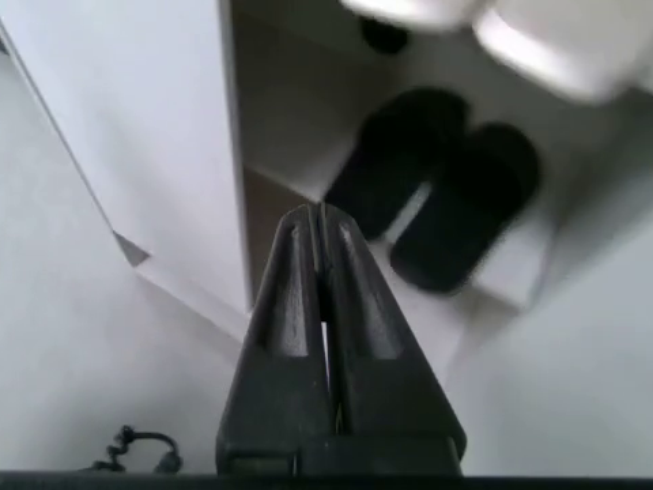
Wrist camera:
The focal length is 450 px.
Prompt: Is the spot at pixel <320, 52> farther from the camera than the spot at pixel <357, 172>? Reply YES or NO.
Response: YES

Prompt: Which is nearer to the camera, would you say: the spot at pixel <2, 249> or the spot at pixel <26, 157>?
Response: The spot at pixel <2, 249> is closer to the camera.

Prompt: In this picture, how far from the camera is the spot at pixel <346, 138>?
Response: Around 44.6 cm.

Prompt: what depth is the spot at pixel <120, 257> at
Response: I'd say 72.9 cm.

